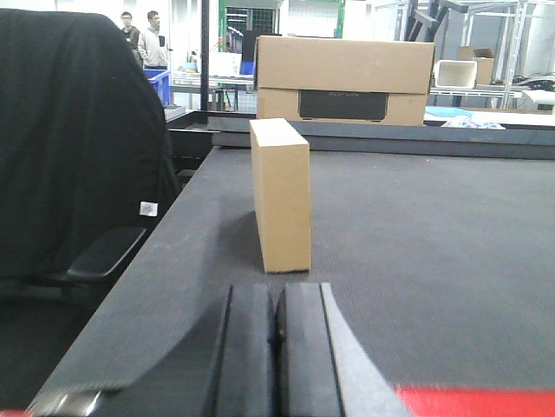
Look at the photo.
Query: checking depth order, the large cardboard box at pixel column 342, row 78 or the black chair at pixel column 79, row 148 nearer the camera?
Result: The black chair.
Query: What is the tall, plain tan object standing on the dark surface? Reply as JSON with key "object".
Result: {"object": "cardboard box"}
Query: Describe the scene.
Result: A narrow tan box stands upright on a dark tabletop, with the gripper at the bottom of the view. A black chair is on the left, and a bigger cardboard box is behind the table. The background looks like a busy indoor workspace with people and shelving.
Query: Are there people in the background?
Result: Yes, two people are standing in the background.
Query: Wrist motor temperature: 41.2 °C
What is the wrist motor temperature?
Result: 41.2 °C
